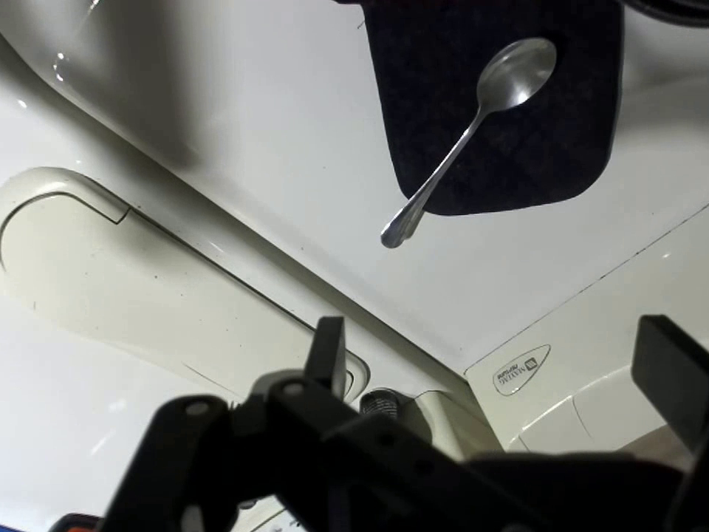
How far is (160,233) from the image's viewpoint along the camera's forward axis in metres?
0.41

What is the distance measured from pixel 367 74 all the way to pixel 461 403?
0.33 m

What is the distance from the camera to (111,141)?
37.7cm

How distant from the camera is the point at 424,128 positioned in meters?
0.36

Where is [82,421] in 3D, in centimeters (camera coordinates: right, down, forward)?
(-26.0, 15.0, 53.9)

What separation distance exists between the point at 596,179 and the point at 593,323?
0.418ft

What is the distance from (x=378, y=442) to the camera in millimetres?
92

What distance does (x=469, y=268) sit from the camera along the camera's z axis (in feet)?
1.46

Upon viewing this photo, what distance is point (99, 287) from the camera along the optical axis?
1.408 feet

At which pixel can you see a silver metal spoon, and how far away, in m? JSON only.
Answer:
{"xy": [487, 102], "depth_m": 0.352}

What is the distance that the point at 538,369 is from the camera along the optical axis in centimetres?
46.6

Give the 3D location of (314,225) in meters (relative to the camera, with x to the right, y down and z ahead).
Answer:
(-0.030, -0.031, 0.419)

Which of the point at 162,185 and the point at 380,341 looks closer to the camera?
the point at 162,185

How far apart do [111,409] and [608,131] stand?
1.620 ft

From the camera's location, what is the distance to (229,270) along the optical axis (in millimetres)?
441

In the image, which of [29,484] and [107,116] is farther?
[29,484]

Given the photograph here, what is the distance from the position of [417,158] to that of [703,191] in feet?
0.75
